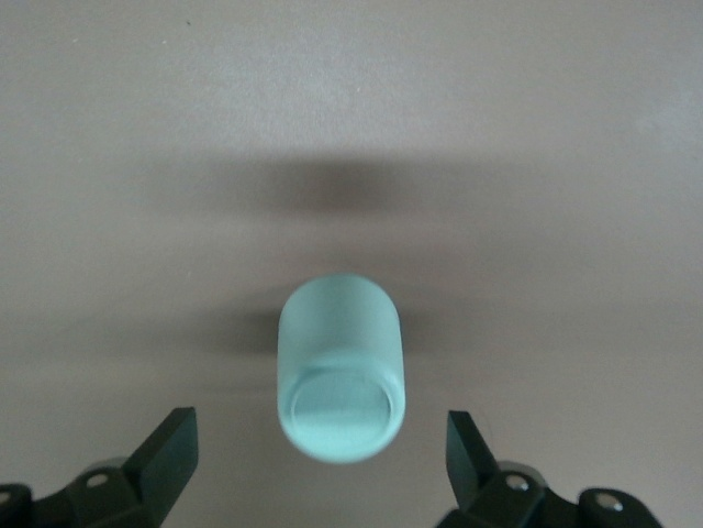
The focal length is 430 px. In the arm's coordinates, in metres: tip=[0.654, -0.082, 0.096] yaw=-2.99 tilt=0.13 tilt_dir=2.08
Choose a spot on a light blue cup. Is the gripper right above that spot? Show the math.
Light blue cup: pixel (341, 349)
Spot straight below the gripper: (326, 396)
Offset right in the picture ≈ 0.007 m
Offset up in the picture ≈ 0.017 m
Picture right, in the arm's axes = (cos(yaw), sin(yaw)) = (cos(-2.99), sin(-2.99)) = (-0.989, -0.151)
Picture up, in the arm's axes = (-sin(yaw), cos(yaw)) = (0.151, -0.989)
Move = offset right · picture right + offset up · picture up = 0.007 · (-0.989, -0.151) + 0.017 · (0.151, -0.989) = (-0.004, -0.018) m
Target = tip + move = (0.654, -0.082) + (-0.004, -0.018) = (0.650, -0.100) m
Distance to move = √((-0.004)² + (-0.018)²) = 0.018 m
Lined up (within 0.02 m)? 0.018 < 0.02, so yes
